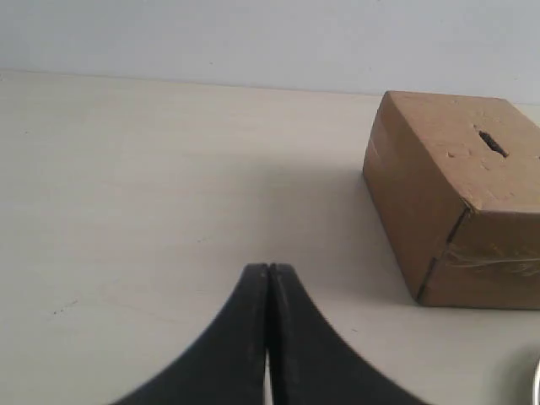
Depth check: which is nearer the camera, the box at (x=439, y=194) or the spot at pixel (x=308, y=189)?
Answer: the box at (x=439, y=194)
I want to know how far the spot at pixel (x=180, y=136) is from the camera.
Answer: 51.2 cm
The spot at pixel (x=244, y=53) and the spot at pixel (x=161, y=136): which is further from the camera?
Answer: the spot at pixel (x=244, y=53)
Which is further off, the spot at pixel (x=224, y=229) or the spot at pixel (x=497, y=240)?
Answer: the spot at pixel (x=224, y=229)
